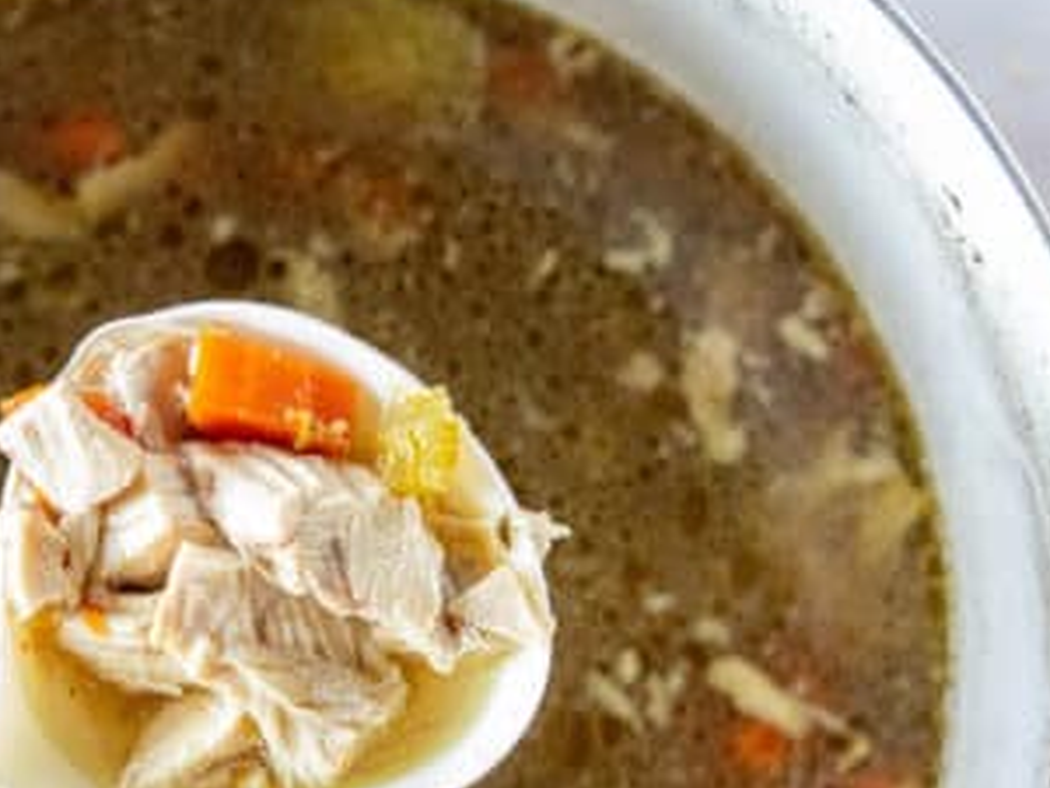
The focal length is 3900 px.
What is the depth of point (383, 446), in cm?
58.1
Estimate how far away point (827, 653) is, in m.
0.660
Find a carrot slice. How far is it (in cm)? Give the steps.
Pixel: (267, 394)
Endpoints: (194, 369), (351, 422)
Apparent size = √((351 - 194)² + (422 - 369)²) = 166 px
Actual size ≈ 2.5 cm
Distance from the camera = focal length × actual size / apparent size = 3900 × 2.5 / 166 = 58.7 cm
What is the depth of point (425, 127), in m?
0.666
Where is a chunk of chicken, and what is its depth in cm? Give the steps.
Pixel: (334, 541)
Endpoints: (190, 446), (456, 635)
Apparent size = √((456 - 190)² + (635 - 446)²) = 326 px
Actual size ≈ 4.6 cm
Distance from the camera = focal length × actual size / apparent size = 3900 × 4.6 / 326 = 55.0 cm
